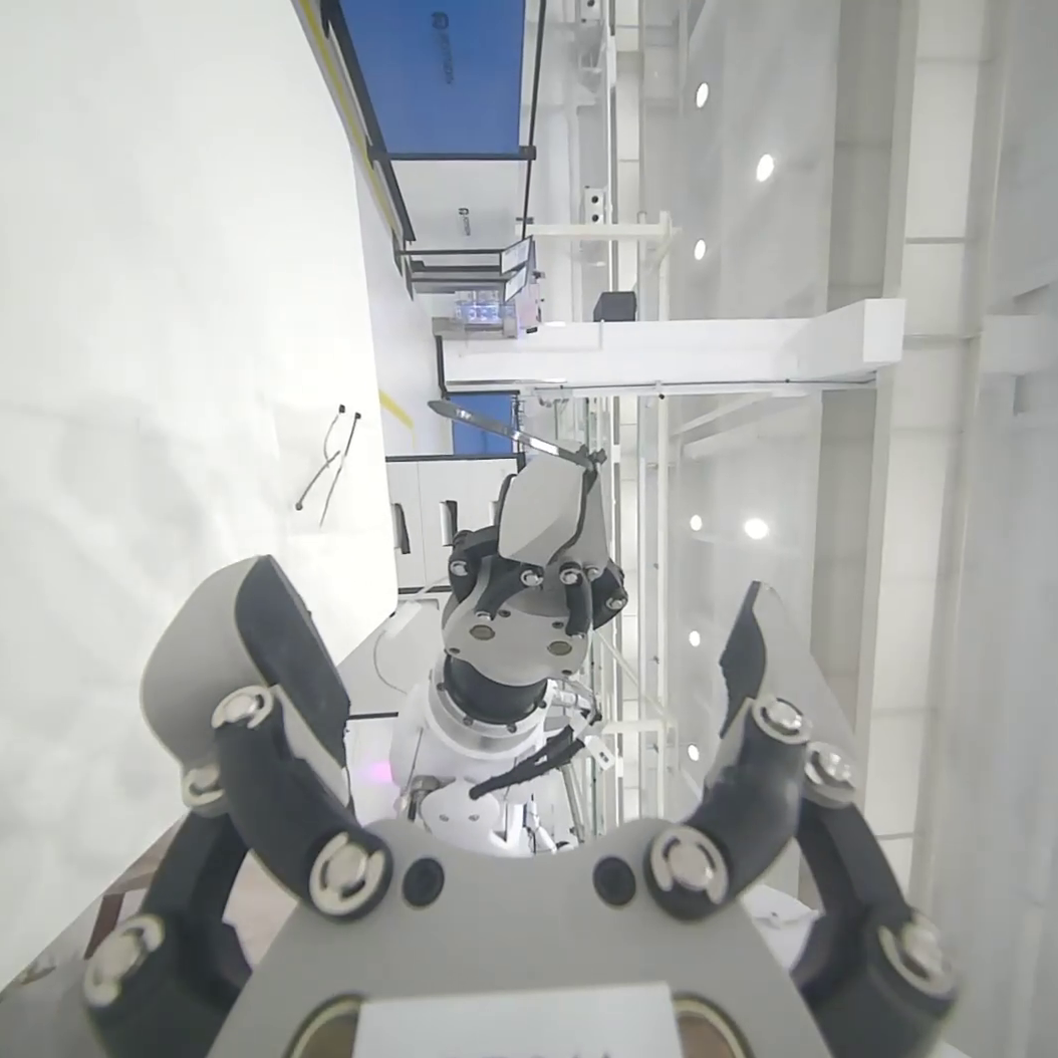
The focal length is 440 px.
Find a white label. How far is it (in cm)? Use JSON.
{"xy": [591, 1021], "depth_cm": 4.7}
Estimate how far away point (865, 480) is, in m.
2.949
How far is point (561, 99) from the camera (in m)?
3.614
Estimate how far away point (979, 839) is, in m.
2.613
